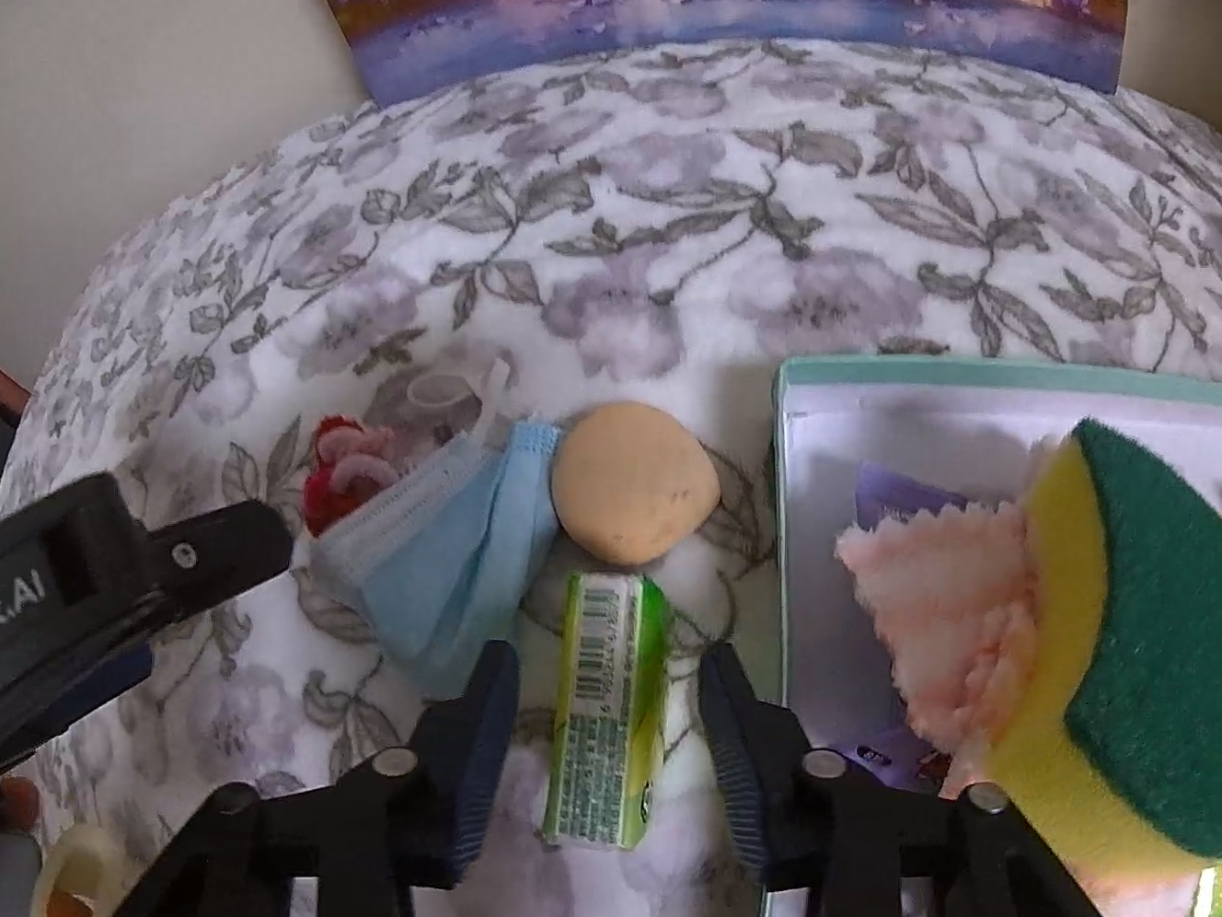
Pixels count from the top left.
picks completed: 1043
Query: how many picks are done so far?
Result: 1043 picks
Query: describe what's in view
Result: A gripper is reaching toward a small green pack, with a blue mask and a round beige object nearby and an open box holding a sponge and fluffy pink cloth on the right.
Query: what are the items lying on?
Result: They're on a white fabric with a purple and grey floral print.
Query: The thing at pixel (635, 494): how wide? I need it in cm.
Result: 5.0 cm.
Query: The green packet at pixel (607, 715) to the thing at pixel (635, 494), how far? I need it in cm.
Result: 7.0 cm.
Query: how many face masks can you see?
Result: There is one face mask.
